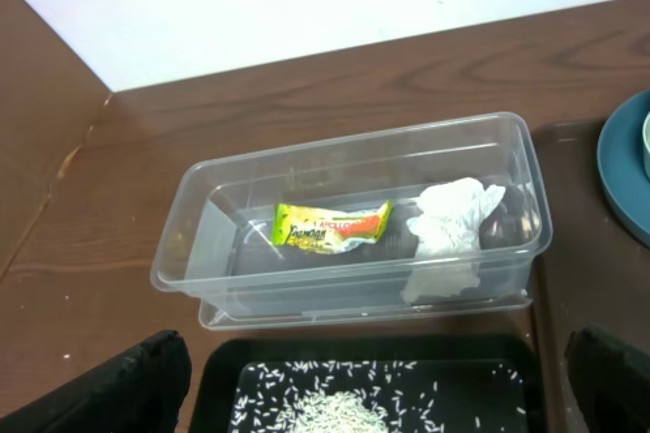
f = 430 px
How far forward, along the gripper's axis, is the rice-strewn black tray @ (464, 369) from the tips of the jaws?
Roughly 17.7 cm.
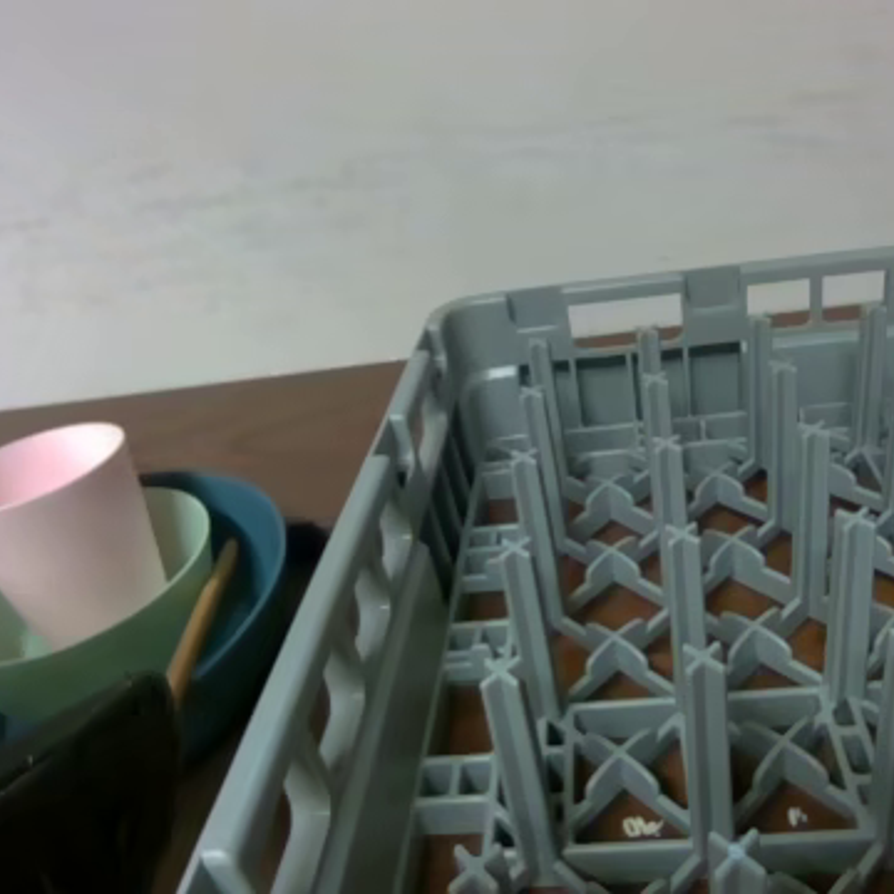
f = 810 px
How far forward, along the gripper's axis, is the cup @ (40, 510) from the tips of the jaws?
Roughly 20.0 cm.
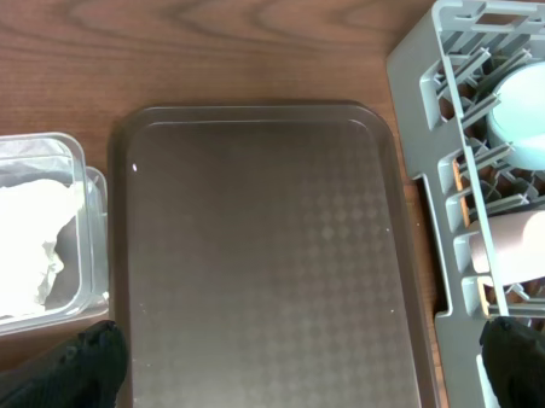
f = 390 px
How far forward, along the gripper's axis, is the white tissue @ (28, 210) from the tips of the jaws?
Roughly 21.9 cm.
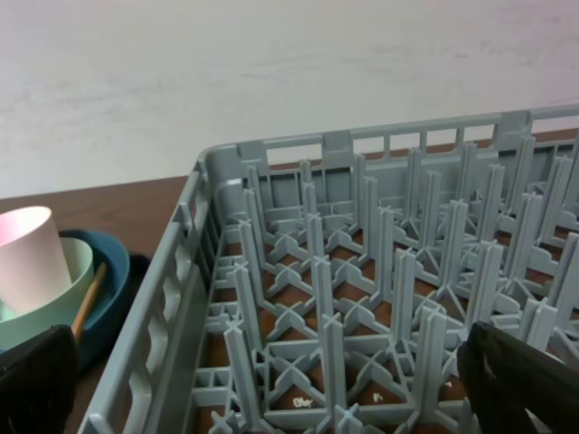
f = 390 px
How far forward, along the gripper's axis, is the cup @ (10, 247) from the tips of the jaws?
Roughly 20.0 cm.
